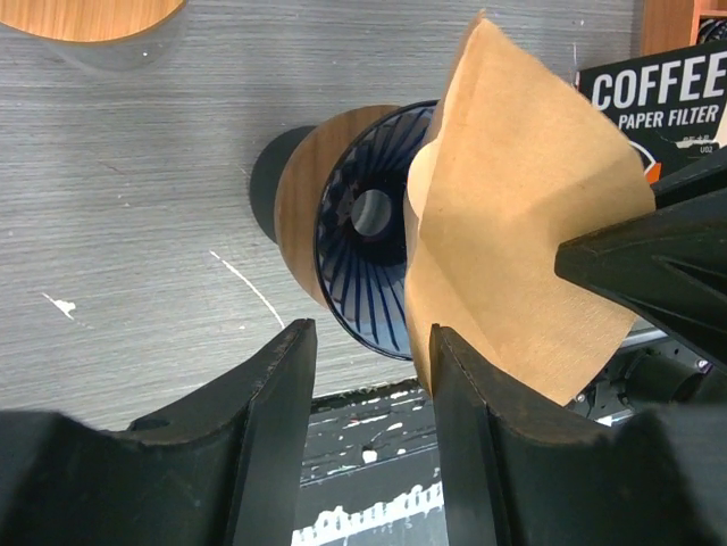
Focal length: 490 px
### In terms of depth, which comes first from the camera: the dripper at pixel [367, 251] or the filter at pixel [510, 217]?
The filter.

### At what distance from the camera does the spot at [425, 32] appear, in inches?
14.2 in.

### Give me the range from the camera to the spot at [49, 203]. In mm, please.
303 mm.

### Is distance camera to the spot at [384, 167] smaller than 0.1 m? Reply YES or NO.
NO.

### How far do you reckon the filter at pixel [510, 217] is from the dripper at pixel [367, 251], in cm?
9.6 cm.

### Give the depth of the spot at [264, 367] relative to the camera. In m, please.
0.103 m.

